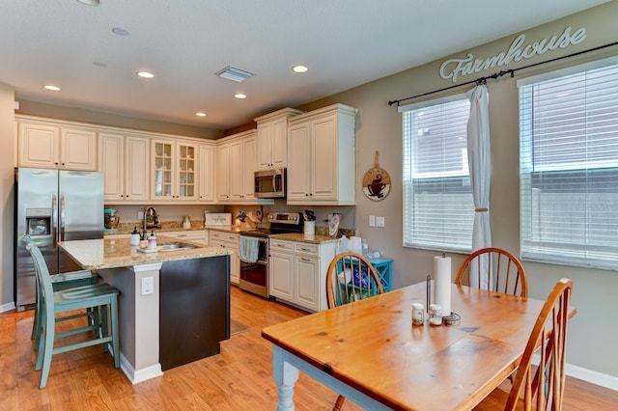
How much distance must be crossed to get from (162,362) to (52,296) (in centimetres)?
90

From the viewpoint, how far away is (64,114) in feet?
15.9

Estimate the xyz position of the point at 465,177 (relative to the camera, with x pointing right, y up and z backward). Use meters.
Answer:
(1.44, 0.26, -3.10)

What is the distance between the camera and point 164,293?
256 centimetres

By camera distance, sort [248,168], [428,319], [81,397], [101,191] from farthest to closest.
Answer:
[248,168], [101,191], [81,397], [428,319]

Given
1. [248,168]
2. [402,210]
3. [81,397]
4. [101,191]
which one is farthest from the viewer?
[248,168]

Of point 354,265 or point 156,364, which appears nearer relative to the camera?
point 156,364

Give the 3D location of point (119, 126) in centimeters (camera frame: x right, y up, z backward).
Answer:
(-296, 123, -527)

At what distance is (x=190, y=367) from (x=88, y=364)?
83cm

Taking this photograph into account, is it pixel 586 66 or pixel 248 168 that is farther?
pixel 248 168

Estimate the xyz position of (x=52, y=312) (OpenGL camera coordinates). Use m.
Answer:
(-1.79, -0.74, -2.36)

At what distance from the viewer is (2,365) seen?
2650 mm

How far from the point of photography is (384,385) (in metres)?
1.00

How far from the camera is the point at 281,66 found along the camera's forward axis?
11.3ft

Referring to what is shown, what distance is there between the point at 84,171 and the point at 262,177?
2357 millimetres

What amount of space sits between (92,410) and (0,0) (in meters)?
2.78

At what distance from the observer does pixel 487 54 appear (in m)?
2.94

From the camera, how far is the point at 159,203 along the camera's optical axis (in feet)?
18.0

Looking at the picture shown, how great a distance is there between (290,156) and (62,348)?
3072mm

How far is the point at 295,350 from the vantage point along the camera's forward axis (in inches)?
49.0

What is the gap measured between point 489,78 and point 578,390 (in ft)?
8.06

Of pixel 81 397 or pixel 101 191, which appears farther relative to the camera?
pixel 101 191

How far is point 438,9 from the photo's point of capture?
2426 millimetres
